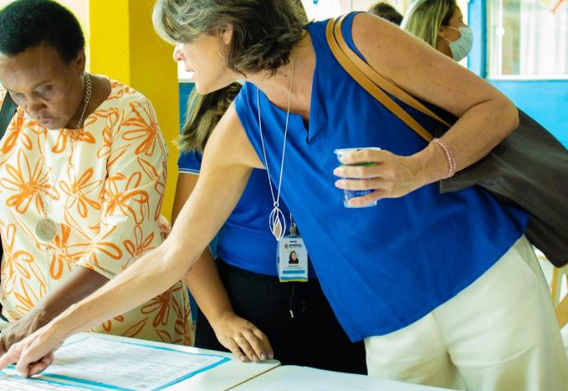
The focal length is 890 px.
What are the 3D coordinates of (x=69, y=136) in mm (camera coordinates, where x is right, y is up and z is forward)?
(-481, 133, 1981)

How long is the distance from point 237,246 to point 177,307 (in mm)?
235

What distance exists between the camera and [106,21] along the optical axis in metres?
3.24

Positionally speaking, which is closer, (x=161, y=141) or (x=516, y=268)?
(x=516, y=268)

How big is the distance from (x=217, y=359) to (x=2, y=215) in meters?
0.62

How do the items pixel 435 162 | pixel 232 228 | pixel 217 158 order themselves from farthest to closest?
1. pixel 232 228
2. pixel 217 158
3. pixel 435 162

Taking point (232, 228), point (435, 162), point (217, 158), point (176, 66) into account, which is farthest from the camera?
point (176, 66)

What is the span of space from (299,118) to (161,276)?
437 mm

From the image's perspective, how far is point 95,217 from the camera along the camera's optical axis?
194 centimetres

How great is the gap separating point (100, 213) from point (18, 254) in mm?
235

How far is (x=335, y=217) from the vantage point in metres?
1.65

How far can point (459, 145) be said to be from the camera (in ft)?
5.06

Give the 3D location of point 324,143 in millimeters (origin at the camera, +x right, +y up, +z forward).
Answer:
(75, 95, 1631)

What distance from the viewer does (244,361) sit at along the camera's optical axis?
1.82 meters

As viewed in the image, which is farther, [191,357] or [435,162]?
[191,357]

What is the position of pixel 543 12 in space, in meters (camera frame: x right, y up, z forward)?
(2.33, 1.64, 8.01)

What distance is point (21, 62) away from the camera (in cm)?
187

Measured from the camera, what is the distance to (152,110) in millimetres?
2056

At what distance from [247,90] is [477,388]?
729 millimetres

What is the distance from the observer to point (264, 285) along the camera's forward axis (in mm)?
2088

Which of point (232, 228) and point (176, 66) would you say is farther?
point (176, 66)

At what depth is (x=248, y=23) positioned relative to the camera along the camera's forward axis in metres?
1.57

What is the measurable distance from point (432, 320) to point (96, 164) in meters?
0.80
